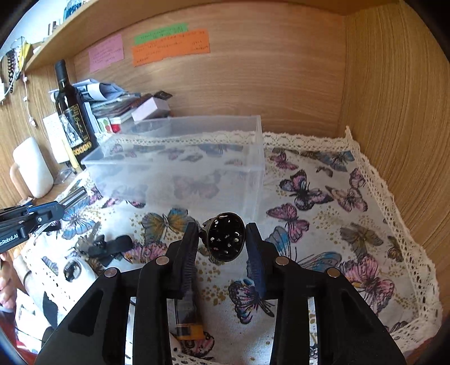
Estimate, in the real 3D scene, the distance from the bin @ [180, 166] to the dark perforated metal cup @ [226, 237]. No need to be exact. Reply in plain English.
It's about 0.09 metres.
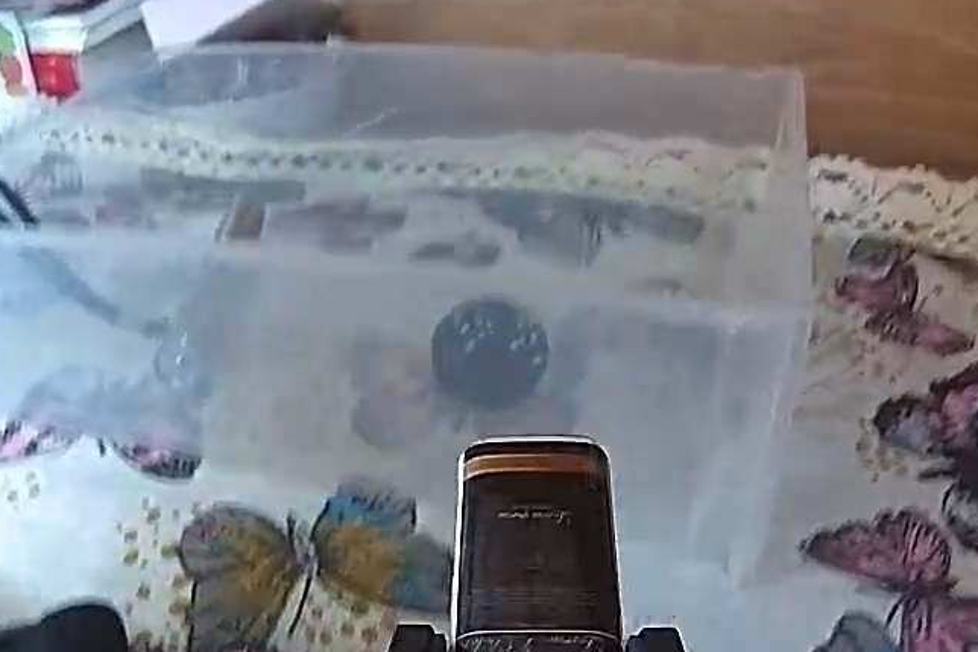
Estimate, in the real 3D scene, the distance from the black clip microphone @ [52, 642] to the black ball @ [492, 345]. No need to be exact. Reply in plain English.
It's about 0.12 metres.
